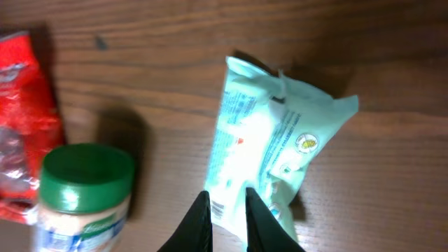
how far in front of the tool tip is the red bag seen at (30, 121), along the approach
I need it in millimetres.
115mm

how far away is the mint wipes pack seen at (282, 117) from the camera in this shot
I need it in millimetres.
131mm

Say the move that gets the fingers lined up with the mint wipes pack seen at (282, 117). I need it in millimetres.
35mm right, then 20mm up

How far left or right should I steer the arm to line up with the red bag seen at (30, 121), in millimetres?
175mm left

